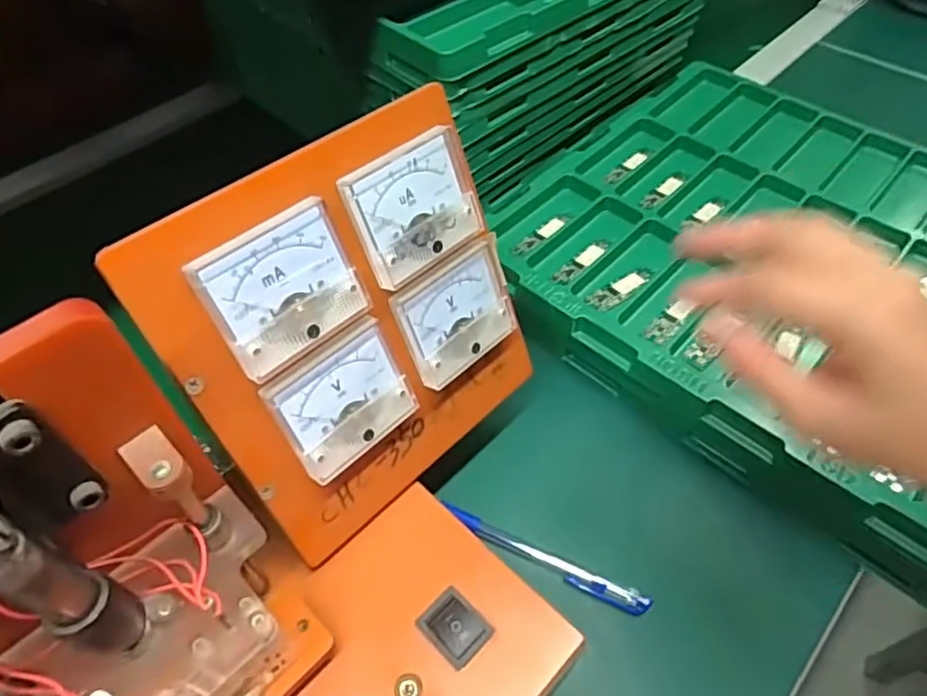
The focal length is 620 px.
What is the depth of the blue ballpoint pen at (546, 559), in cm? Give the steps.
Edge pixels: (443, 504), (653, 603)
Real size across the line of sight: about 14.2 cm
Size in pixels = sqrt((653 - 443)^2 + (603 - 504)^2) = 232 px
Distance from the camera = focal length * real size / size in pixels = 620 * 14.2 / 232 = 37.9 cm
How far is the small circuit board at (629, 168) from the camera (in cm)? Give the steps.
Edge pixels: (606, 183), (646, 152)
Real size across the line of sight: about 4.6 cm
Size in pixels = sqrt((646 - 606)^2 + (183 - 152)^2) = 51 px
Distance from the camera = focal length * real size / size in pixels = 620 * 4.6 / 51 = 55.9 cm
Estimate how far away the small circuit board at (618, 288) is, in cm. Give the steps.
Edge pixels: (592, 305), (650, 273)
Real size across the line of sight: about 5.0 cm
Size in pixels = sqrt((650 - 592)^2 + (305 - 273)^2) = 66 px
Distance from the camera = focal length * real size / size in pixels = 620 * 5.0 / 66 = 47.0 cm
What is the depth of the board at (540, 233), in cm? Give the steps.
Edge pixels: (516, 254), (565, 216)
Real size across the line of sight: about 5.1 cm
Size in pixels = sqrt((565 - 516)^2 + (254 - 216)^2) = 62 px
Distance from the camera = focal length * real size / size in pixels = 620 * 5.1 / 62 = 51.0 cm
